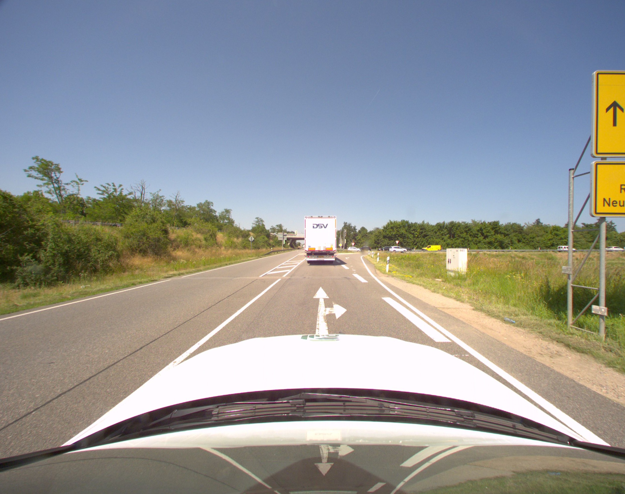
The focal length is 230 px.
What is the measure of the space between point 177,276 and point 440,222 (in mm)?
83955

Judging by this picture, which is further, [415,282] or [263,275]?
[263,275]

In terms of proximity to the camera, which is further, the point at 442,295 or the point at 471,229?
the point at 471,229

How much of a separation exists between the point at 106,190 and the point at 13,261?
3582cm

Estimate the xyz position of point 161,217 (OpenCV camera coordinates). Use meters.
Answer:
(-15.71, -2.83, 23.67)

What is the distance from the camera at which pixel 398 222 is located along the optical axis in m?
77.2

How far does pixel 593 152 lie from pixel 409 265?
13.9 m

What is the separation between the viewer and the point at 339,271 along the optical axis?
1455 cm

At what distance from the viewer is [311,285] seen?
9025 millimetres

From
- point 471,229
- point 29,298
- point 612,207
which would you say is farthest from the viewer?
point 471,229

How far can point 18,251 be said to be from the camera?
1011cm

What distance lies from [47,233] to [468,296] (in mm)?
17003

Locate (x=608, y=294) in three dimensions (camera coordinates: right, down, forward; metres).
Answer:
(6.83, 1.12, 5.47)

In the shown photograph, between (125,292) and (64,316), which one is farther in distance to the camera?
(125,292)

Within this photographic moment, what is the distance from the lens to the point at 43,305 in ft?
20.9

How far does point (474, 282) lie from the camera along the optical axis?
9.05m

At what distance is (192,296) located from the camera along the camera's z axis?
7.37 metres

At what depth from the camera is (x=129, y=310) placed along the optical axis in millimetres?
5682

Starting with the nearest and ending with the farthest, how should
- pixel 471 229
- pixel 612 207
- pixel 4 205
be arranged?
pixel 612 207 < pixel 4 205 < pixel 471 229

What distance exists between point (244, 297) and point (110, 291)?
17.7 feet

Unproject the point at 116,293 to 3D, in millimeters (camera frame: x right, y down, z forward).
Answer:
(-6869, 1620, 7996)

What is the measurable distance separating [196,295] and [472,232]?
88741 millimetres

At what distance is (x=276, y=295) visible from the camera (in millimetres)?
7284
